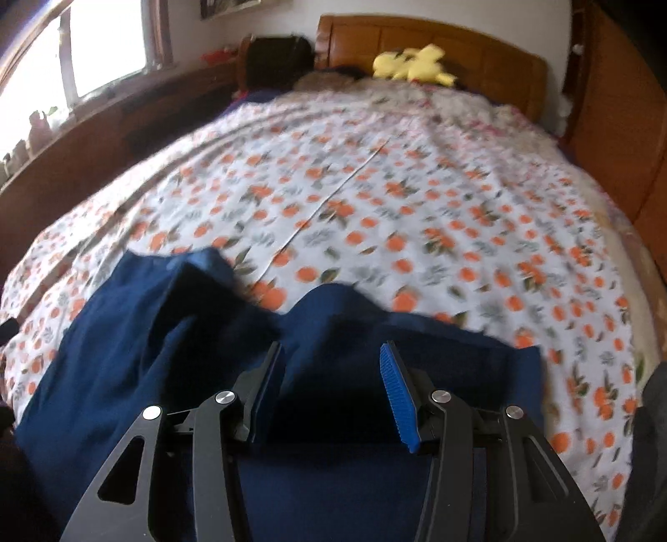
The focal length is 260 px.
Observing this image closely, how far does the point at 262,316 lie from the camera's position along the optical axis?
0.204m

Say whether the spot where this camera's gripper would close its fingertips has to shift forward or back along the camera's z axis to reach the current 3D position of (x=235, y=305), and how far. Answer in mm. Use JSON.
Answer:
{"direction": "forward", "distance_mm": 67}

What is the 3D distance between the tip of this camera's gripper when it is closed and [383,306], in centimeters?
11.8

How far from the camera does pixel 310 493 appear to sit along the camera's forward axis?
0.393 ft

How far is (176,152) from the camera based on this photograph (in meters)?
0.552

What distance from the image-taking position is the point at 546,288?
24.7 centimetres

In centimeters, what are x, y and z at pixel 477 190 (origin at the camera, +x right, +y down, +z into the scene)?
(25.5, -16.6, 38.3)

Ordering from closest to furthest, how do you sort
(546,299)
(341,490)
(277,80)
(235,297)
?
(341,490)
(235,297)
(546,299)
(277,80)

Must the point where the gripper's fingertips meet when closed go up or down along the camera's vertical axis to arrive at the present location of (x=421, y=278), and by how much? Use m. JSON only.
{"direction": "up", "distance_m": 0.042}

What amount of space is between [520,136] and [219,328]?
121.2 cm

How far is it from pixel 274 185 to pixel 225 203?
8.4 cm

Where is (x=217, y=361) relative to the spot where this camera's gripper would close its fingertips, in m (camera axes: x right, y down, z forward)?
(-0.086, 0.020, 0.038)

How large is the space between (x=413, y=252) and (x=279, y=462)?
24.8 centimetres

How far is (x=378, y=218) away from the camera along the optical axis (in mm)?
325

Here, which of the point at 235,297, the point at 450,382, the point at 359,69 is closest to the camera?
the point at 450,382

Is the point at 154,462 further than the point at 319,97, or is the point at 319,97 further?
the point at 319,97

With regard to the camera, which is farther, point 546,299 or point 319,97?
point 319,97

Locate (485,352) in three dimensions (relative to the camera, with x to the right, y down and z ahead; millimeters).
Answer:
(129, 59, 185)

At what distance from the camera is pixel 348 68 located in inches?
44.48

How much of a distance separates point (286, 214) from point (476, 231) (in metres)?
0.265

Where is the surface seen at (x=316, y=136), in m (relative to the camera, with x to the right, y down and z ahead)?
(-0.040, -0.342, 0.527)

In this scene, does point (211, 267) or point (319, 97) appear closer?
point (211, 267)

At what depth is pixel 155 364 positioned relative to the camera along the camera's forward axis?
5.61 inches

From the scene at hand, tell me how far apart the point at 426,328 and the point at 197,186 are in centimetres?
43.4

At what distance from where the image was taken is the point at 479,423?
2.50 inches

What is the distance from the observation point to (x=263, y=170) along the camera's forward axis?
0.420 m

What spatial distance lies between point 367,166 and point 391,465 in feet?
1.452
